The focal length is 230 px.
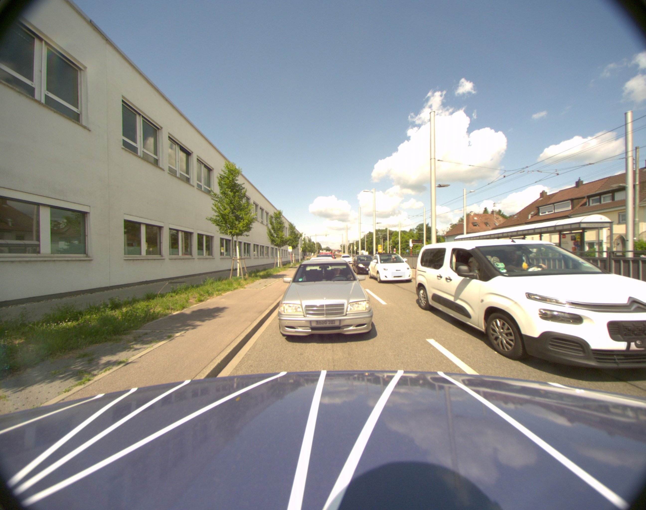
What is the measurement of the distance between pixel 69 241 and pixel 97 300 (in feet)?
8.80

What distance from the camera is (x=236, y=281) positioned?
454 inches

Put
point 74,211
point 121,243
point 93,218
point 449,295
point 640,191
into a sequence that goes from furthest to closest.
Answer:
point 640,191
point 121,243
point 93,218
point 74,211
point 449,295

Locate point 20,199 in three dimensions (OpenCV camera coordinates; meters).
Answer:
(-8.47, -1.63, 6.32)

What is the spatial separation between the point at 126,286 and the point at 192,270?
485 centimetres

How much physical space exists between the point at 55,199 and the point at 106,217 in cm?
168

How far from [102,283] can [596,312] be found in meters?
13.0

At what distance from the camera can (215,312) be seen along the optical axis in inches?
247

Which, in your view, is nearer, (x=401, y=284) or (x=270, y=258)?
(x=401, y=284)

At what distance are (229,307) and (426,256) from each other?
580 centimetres

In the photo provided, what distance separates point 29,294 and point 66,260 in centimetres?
146

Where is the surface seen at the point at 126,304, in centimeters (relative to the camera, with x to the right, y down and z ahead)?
(-611, 144, 700)

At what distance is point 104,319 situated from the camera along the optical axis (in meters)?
5.42

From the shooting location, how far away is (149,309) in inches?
245

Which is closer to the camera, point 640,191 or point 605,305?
point 605,305

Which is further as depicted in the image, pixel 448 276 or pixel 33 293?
pixel 33 293

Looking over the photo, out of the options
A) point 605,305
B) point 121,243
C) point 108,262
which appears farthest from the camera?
point 121,243

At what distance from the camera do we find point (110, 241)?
29.4ft

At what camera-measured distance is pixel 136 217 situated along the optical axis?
10.2 m

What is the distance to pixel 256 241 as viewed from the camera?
92.7 feet

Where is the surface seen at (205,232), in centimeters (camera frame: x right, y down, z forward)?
(-843, -176, 1610)

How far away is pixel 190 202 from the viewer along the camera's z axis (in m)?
14.3

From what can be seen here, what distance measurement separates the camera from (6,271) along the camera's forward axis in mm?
6045
